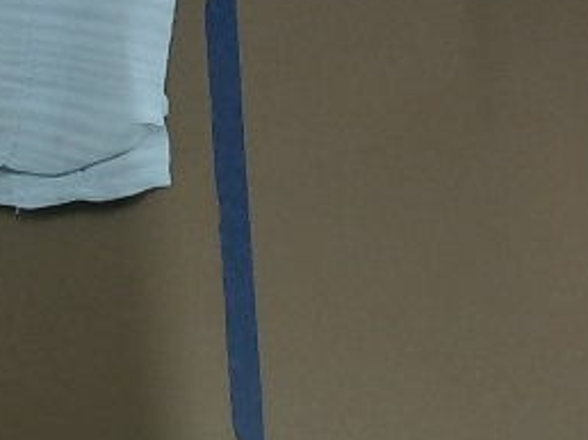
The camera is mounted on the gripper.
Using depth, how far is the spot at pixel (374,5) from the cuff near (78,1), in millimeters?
about 91 mm
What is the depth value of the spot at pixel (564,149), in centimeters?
about 32.8 cm
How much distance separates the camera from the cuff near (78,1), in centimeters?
about 32.0 cm
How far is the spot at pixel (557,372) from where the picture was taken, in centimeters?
about 33.5 cm
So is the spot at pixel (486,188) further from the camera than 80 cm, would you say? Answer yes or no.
no
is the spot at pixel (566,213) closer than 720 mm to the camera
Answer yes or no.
yes
